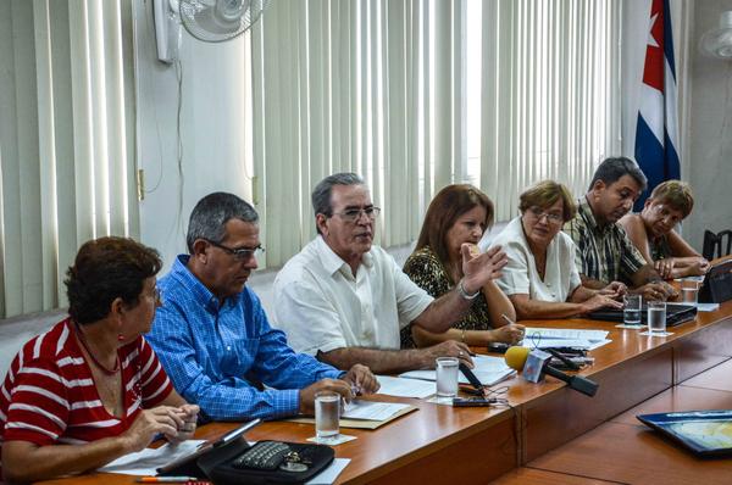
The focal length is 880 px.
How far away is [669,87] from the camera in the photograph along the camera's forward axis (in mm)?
7270

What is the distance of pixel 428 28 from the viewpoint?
4.70 meters

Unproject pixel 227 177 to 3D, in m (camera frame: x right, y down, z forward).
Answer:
(-0.55, -0.26, 3.52)

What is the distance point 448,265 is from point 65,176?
1.42 meters

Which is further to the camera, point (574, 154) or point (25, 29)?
point (574, 154)

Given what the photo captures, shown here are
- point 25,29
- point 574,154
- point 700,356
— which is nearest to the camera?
point 25,29

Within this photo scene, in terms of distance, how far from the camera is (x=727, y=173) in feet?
25.8

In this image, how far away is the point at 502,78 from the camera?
5.42 metres

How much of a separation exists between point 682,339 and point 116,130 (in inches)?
82.9

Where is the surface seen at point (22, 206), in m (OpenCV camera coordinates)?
(-1.06, -0.11, 2.72)

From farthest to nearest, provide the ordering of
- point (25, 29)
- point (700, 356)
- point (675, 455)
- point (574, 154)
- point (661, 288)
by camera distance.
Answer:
1. point (574, 154)
2. point (661, 288)
3. point (700, 356)
4. point (25, 29)
5. point (675, 455)

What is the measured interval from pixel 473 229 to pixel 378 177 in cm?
117

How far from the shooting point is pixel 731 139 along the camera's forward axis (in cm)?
782

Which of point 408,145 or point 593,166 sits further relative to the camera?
point 593,166

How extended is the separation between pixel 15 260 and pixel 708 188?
22.1 ft

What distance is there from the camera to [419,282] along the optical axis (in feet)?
10.8

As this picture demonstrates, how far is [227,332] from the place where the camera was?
2.38 meters

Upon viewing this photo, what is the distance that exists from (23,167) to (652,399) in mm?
2114

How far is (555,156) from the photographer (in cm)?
611

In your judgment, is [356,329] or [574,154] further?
[574,154]

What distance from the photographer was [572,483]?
2055 mm

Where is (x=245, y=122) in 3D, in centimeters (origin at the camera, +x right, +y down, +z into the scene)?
(-49, -49, 358)

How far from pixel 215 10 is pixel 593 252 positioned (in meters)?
2.27
